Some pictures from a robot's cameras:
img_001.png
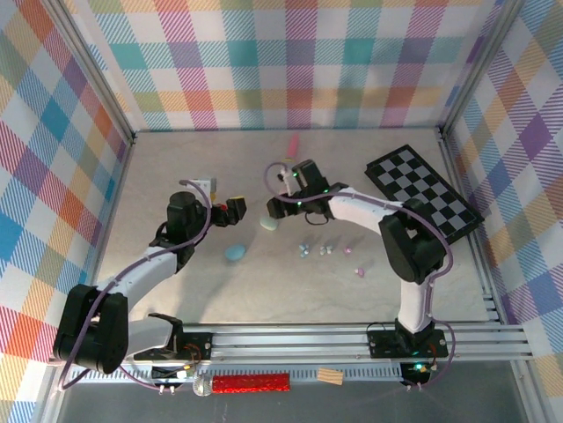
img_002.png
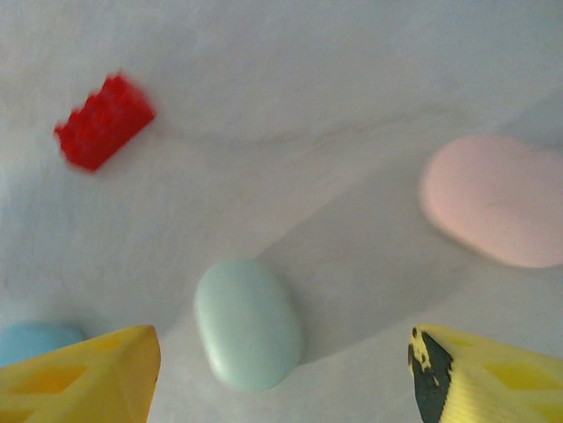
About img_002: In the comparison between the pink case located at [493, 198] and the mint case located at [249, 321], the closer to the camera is the pink case.
